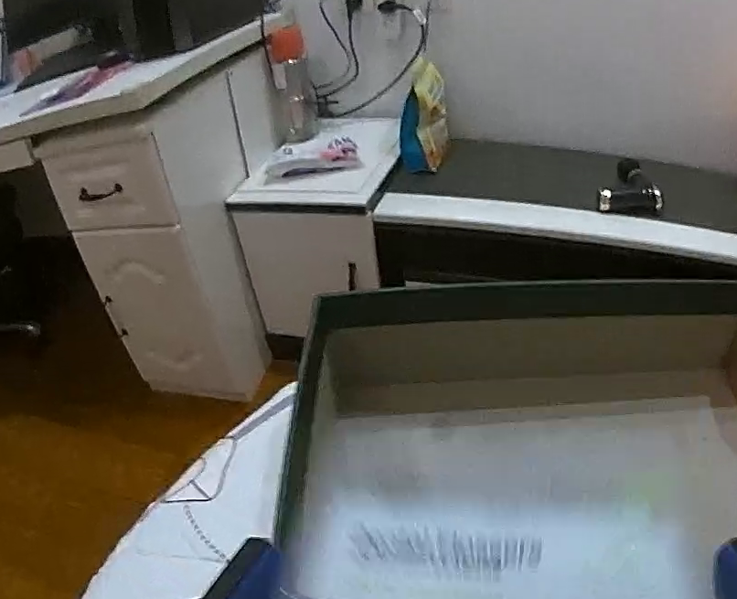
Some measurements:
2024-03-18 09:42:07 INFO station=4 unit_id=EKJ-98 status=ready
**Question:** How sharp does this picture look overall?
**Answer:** Rather soft and slightly blurry

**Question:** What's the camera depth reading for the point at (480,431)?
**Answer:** 23.6 cm

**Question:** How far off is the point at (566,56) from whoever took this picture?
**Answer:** 106.9 cm

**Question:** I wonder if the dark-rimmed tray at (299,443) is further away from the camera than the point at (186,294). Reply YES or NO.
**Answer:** NO

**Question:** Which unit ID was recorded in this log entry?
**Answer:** The recorded unit ID is EKJ-98.

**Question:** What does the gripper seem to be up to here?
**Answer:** It seems to be working at or reaching into the open box, though the exact task isn't clear.

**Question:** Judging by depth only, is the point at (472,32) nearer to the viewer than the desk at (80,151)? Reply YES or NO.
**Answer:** NO

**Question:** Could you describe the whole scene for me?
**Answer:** This is an indoor room with white cabinets and a desk on the left, and a low, dark-topped unit along a pale wall. An open box with a dark green rim fills much of the foreground, resting on a white surface. A bottle with an orange top, a colourful pouch and a black handheld device sit on the furniture behind it.

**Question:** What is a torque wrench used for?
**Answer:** Tightening fasteners to a set torque

